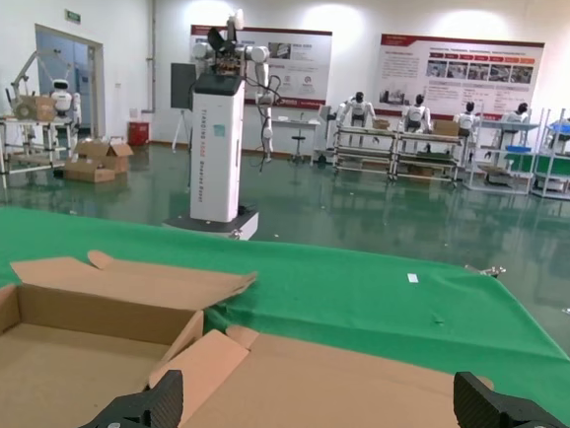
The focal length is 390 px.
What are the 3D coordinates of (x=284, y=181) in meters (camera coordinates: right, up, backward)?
(-0.006, 0.441, -5.356)

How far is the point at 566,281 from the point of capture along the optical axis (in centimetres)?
286.0

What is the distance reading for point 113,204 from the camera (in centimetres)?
393.9

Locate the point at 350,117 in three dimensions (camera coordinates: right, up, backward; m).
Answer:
(1.083, 1.589, -6.400)

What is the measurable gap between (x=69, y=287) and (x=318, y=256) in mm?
447

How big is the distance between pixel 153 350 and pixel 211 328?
0.241 feet

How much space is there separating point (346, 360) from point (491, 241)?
3708 mm

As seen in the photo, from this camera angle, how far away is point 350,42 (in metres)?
6.53

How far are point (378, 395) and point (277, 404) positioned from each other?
10.6 cm

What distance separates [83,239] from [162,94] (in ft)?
23.04

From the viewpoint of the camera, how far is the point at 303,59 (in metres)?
6.67

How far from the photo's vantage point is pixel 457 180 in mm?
6217

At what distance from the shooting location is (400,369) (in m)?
0.44

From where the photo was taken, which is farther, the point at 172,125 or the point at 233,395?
the point at 172,125

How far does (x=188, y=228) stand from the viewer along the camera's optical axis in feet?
8.04

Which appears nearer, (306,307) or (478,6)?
(306,307)

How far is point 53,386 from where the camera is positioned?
0.38 metres

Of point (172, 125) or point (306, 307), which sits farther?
point (172, 125)

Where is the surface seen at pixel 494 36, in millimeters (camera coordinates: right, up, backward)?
(3397, 2872, -6209)

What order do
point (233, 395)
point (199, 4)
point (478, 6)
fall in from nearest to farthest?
point (233, 395)
point (478, 6)
point (199, 4)

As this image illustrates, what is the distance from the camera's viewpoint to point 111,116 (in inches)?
257.50

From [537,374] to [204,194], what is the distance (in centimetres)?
233.1

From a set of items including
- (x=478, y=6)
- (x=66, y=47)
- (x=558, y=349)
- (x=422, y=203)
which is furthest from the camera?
(x=478, y=6)
